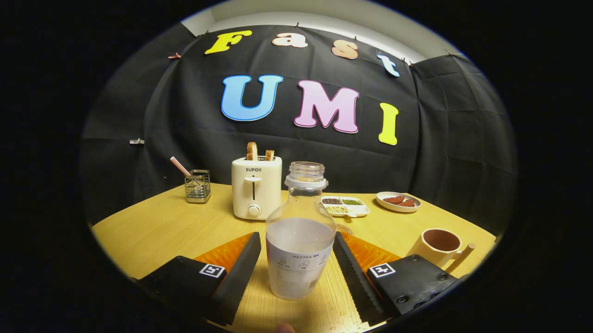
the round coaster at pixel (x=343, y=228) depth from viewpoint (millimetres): 344
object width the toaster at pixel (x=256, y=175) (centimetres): 11.0
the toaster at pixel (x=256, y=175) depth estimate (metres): 0.309
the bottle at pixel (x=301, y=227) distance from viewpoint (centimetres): 10.8
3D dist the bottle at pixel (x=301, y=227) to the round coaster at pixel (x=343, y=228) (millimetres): 281
